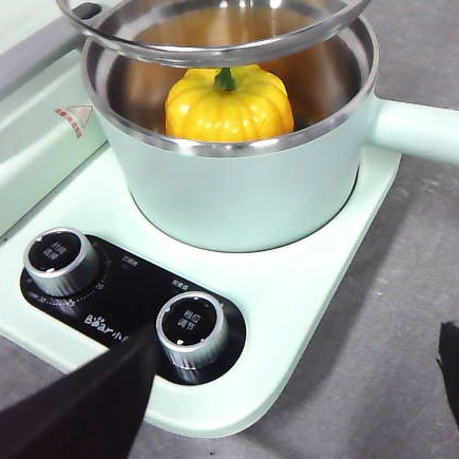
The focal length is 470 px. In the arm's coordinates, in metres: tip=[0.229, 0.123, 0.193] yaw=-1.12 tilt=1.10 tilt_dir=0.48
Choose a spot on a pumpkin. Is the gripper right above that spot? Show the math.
Pumpkin: pixel (229, 103)
Where the gripper would land: below the picture
Gap right in the picture ≈ -0.045 m
Gap up in the picture ≈ 0.184 m
Picture right, in the arm's axes = (cos(yaw), sin(yaw)) = (cos(-1.12), sin(-1.12)) = (0.436, -0.900)
Picture up, in the arm's axes = (-sin(yaw), cos(yaw)) = (0.900, 0.436)
Move = gap right × picture right + gap up × picture up = -0.045 × (0.436, -0.900) + 0.184 × (0.900, 0.436) = (0.146, 0.121) m
Target = tip + move = (0.229, 0.123) + (0.146, 0.121) = (0.375, 0.244) m
Distance to move = √(0.146² + 0.121²) = 0.190 m
Lined up (within 0.02 m)? 0.190 ≥ 0.02, so no
